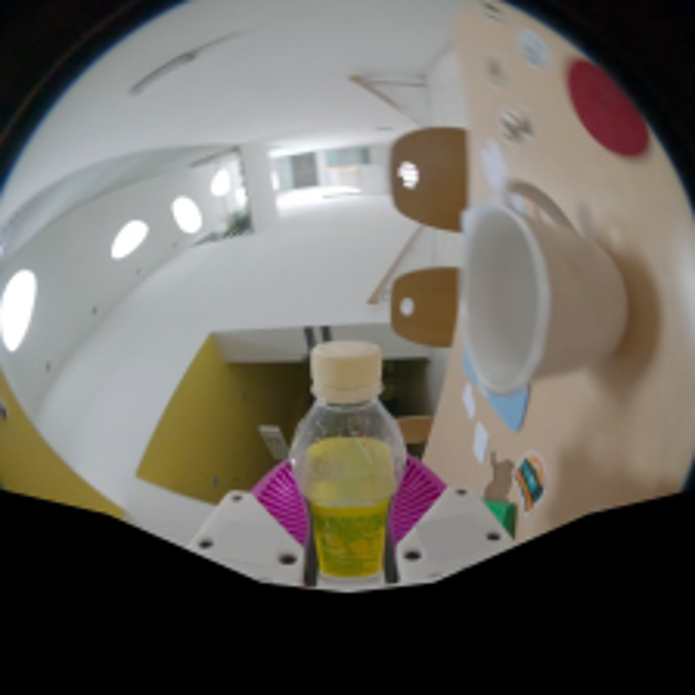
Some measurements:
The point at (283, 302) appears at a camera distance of 3.93 m.
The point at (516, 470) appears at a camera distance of 0.24 m.
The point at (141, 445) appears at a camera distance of 2.17 m.
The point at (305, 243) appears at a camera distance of 5.74 m.
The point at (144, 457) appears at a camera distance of 2.08 m.
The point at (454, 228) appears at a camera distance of 0.81 m.
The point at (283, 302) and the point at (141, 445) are 2.81 m apart.
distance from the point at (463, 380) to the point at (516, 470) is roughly 0.23 m
